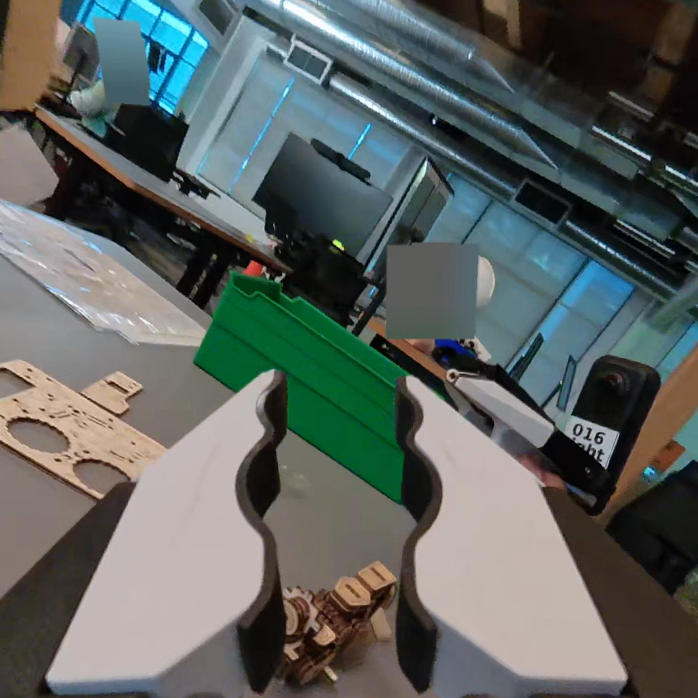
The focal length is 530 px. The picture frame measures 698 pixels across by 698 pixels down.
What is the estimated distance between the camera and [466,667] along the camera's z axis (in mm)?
62

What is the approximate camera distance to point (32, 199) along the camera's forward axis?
249.6 cm

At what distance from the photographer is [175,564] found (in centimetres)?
7.4

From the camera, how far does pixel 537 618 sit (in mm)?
65

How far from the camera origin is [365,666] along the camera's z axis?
0.864ft

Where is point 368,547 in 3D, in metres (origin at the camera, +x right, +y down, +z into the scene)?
(0.016, 0.165, 0.403)

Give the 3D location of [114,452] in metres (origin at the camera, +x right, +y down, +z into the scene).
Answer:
(-0.139, 0.067, 0.310)

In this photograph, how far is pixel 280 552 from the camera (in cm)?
32.1

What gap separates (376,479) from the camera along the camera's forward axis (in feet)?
1.766

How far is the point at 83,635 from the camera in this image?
0.206ft

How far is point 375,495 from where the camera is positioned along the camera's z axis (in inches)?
20.61
